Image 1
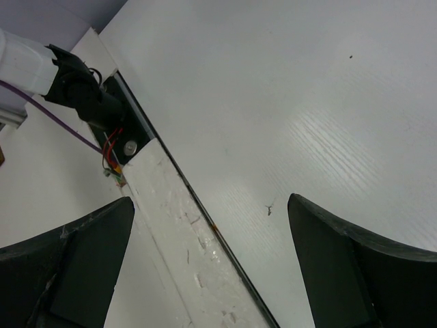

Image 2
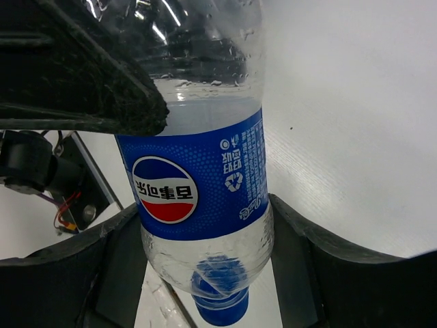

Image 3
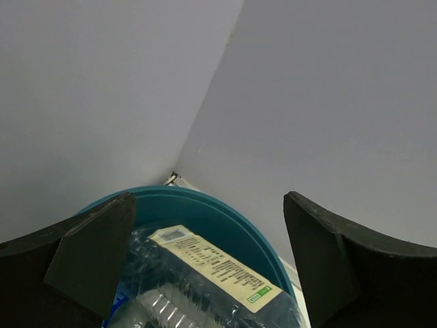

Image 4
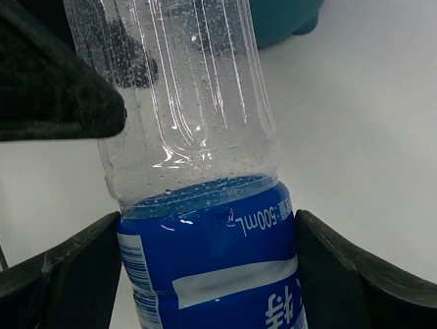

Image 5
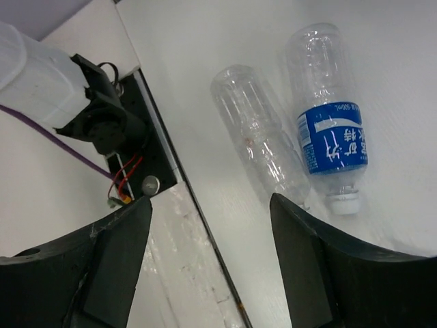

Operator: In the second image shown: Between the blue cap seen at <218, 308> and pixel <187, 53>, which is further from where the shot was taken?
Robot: the blue cap seen at <218, 308>
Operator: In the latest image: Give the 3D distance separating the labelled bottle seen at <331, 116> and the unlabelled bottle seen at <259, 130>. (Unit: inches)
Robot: 3.3 inches
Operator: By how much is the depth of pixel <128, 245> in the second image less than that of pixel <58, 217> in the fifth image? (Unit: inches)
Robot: 14.3 inches
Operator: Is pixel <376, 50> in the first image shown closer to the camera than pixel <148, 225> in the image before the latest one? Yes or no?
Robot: no
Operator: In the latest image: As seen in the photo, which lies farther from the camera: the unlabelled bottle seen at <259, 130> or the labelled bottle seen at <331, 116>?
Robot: the unlabelled bottle
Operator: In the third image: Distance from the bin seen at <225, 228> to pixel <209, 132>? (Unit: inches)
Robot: 10.6 inches
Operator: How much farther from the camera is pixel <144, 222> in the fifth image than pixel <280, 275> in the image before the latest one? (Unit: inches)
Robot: 0.8 inches
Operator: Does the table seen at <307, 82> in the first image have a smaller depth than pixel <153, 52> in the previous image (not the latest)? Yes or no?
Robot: no
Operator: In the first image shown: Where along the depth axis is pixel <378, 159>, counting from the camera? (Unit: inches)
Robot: 11.6 inches
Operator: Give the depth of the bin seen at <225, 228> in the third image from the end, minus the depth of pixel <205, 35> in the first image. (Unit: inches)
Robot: -5.2 inches
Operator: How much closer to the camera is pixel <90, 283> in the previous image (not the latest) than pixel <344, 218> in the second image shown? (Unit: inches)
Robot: 8.1 inches
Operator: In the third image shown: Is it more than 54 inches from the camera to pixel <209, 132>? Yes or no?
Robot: no
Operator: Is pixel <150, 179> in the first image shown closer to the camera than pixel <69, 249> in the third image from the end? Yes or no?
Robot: no
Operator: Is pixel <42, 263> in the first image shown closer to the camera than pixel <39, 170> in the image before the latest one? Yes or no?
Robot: yes
